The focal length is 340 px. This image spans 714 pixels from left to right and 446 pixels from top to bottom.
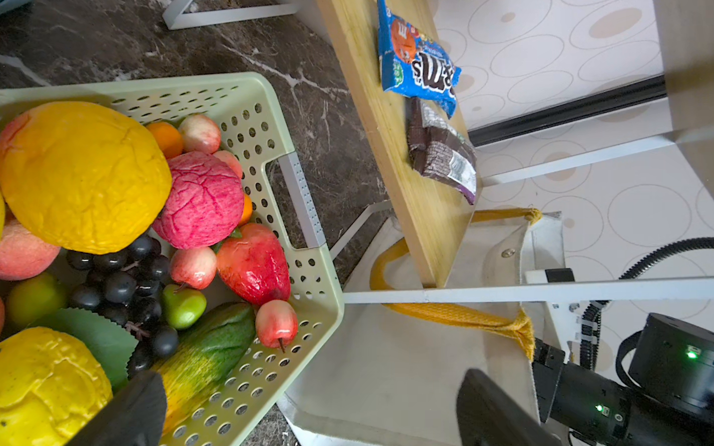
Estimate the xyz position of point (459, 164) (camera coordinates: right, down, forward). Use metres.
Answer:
(0.084, -0.047, 0.297)

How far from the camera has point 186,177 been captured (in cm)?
21.2

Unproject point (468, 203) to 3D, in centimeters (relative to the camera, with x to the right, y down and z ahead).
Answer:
(11.3, -2.0, 37.0)

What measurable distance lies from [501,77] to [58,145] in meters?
0.686

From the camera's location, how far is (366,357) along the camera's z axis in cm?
34.0

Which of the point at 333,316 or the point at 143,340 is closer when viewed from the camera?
the point at 143,340

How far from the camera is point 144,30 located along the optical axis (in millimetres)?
257

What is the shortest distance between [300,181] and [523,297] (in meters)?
0.178

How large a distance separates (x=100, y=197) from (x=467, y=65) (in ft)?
2.009

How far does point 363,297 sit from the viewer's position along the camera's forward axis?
0.310 m

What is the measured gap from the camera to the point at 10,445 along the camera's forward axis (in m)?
0.120

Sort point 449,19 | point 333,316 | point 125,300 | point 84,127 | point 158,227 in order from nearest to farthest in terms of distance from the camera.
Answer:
point 84,127 < point 125,300 < point 158,227 < point 333,316 < point 449,19

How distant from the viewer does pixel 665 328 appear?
0.341 metres

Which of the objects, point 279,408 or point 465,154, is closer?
point 465,154

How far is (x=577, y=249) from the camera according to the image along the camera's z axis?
72.9 centimetres

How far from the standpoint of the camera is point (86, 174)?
0.131 meters

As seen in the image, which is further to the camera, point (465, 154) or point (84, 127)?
point (465, 154)

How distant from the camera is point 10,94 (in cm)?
12.6

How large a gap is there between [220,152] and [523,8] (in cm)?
46.8

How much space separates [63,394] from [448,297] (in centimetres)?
23.9

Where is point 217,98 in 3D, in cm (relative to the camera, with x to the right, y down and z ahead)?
(-11.4, -9.5, 25.5)

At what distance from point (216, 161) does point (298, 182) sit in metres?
0.068

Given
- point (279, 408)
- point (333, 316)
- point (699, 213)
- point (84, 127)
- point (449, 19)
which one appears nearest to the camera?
point (84, 127)
